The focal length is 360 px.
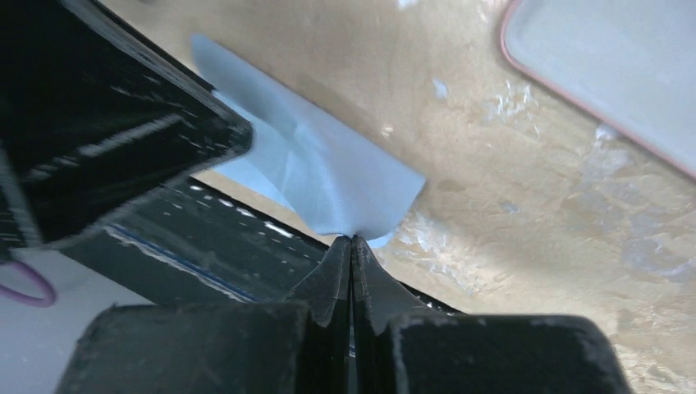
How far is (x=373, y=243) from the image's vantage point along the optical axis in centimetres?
20.7

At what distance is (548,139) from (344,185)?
99 mm

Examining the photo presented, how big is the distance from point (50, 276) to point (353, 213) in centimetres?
28.8

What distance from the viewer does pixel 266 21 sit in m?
0.174

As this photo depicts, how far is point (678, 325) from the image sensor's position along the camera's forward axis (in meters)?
0.186

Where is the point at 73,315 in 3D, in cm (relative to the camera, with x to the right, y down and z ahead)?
(-23.7, 9.6, 29.6)

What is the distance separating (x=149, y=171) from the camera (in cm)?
11.2

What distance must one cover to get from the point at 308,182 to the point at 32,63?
0.092 m

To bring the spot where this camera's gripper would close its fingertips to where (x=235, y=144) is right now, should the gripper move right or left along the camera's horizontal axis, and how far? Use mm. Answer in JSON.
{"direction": "left", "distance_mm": 43}

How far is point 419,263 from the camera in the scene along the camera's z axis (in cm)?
20.8

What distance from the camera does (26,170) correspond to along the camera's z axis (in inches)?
3.22

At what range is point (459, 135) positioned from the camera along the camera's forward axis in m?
0.174

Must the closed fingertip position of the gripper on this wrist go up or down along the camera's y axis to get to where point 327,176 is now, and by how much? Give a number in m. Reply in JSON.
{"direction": "up", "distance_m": 0.036}

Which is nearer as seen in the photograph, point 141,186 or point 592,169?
point 141,186

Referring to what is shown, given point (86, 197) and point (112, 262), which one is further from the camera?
point (112, 262)

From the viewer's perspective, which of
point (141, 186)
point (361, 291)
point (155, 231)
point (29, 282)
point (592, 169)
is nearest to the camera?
point (361, 291)

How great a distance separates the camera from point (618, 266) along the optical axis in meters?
0.181

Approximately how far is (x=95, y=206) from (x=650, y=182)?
21.9cm

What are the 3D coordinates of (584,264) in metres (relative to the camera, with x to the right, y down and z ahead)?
(0.120, 0.033, 0.185)

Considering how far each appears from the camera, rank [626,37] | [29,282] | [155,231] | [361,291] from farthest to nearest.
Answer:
[29,282]
[155,231]
[626,37]
[361,291]

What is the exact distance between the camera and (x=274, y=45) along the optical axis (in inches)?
6.99

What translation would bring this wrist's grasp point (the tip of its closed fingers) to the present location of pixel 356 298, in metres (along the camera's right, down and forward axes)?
(0.002, -0.003, -0.063)

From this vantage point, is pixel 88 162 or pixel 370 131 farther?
pixel 370 131

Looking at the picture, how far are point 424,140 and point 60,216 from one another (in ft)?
0.479

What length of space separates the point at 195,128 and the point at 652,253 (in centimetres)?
21.4

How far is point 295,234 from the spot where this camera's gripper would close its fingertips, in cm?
7.8

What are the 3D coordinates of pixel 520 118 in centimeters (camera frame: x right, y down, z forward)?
(7.7, -3.9, 16.4)
